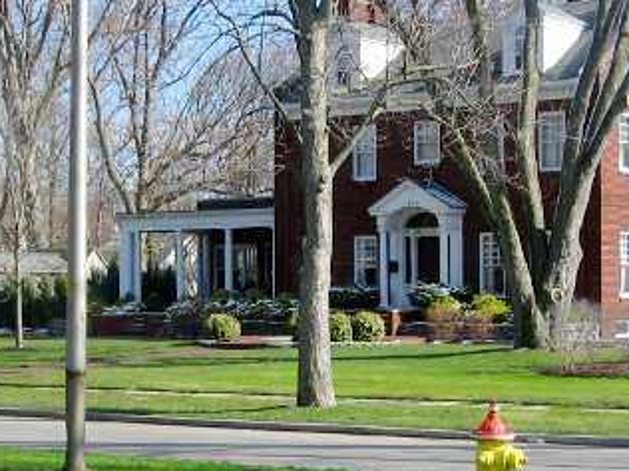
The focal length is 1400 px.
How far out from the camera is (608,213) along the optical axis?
4095cm

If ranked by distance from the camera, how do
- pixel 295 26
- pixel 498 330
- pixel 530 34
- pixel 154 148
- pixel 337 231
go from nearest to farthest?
pixel 295 26, pixel 530 34, pixel 498 330, pixel 337 231, pixel 154 148

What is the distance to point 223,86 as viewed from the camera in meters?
60.6

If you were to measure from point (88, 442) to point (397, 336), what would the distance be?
23.0 m

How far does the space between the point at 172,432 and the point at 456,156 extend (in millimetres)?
17168

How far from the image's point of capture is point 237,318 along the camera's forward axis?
1647 inches

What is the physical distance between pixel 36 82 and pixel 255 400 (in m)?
28.6

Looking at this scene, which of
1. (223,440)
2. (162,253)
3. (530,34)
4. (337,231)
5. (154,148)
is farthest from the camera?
(162,253)

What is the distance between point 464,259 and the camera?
43.4 m

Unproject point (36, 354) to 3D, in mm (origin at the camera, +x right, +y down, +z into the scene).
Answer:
(-7274, 3125, 36097)

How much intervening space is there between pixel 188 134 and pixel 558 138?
21119 millimetres

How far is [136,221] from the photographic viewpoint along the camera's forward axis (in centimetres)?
4967

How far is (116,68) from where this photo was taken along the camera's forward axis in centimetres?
5281

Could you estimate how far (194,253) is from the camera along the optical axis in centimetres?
6871

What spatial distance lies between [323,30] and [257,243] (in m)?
29.7

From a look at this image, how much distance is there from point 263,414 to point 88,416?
2.80m

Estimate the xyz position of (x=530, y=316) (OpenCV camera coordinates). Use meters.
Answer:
(5.16, 1.97, 34.16)

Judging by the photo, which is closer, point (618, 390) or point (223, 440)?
point (223, 440)

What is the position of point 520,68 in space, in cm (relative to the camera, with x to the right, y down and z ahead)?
(600, -489, 4200)

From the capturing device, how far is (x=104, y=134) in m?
51.3

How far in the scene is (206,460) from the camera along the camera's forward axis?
1569 centimetres

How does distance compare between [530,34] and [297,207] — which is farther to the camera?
[297,207]
